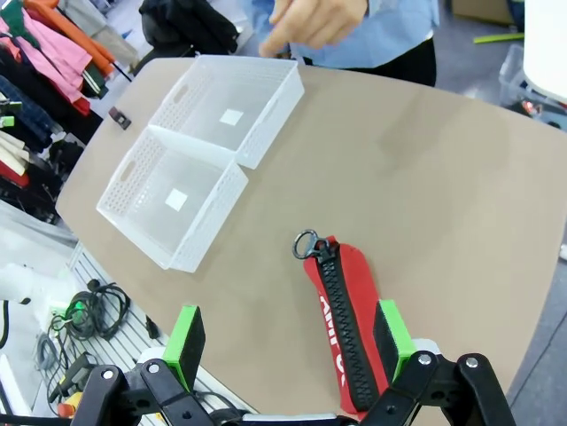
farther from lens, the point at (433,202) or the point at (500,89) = The point at (500,89).
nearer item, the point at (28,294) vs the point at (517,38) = The point at (28,294).
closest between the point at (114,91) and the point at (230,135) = The point at (230,135).
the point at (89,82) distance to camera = 5.0 feet.
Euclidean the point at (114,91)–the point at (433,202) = 9.8 feet.
